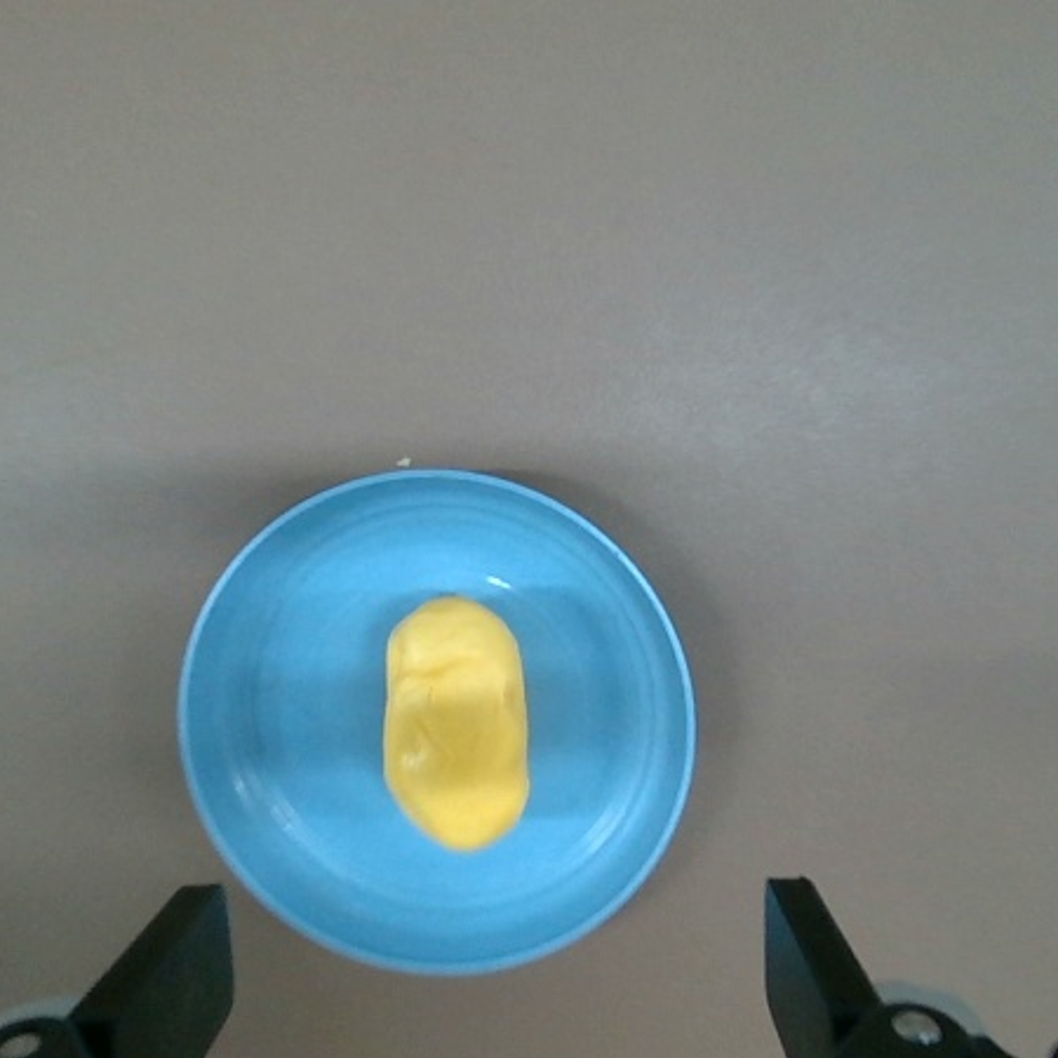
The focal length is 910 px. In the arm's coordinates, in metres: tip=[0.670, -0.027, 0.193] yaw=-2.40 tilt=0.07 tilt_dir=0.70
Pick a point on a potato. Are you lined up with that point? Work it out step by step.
Potato: pixel (457, 718)
Where the gripper would land: (558, 666)
Error right in the picture ≈ -0.031 m
Error up in the picture ≈ -0.007 m
Picture right, in the arm's axes = (cos(yaw), sin(yaw)) = (cos(-2.40), sin(-2.40)) = (-0.737, -0.675)
Picture up, in the arm's axes = (-sin(yaw), cos(yaw)) = (0.675, -0.737)
Move = error right × picture right + error up × picture up = -0.031 × (-0.737, -0.675) + (-0.007) × (0.675, -0.737) = (0.018, 0.026) m
Target = tip + move = (0.670, -0.027) + (0.018, 0.026) = (0.688, -0.001) m
Length of the move = √(0.018² + 0.026²) = 0.032 m
Lined up (within 0.02 m)? 0.032 ≥ 0.02, so no
